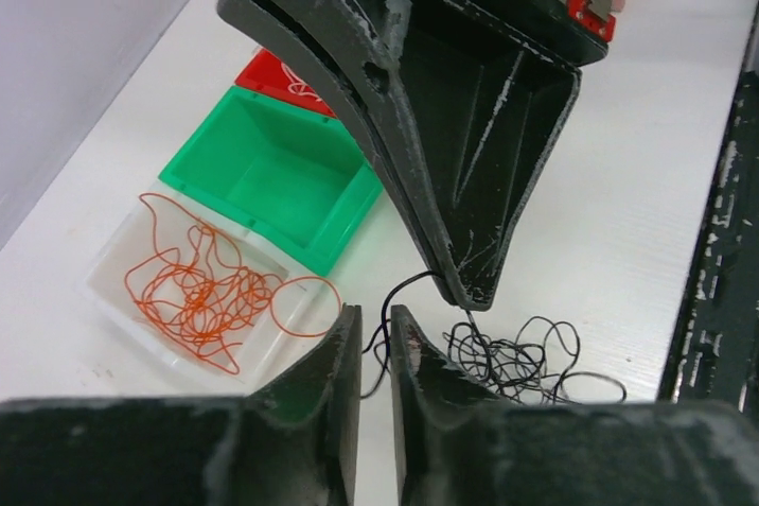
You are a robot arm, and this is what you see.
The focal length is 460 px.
Operator: What forward advance puts the fingertips level with the green bin at (349, 217)?
(A) 55 centimeters (B) 90 centimeters (C) 20 centimeters (D) 33 centimeters
Robot: C
Operator: Operator check: the green bin at (349, 217) left or right of TCP?
(A) right (B) left
Robot: B
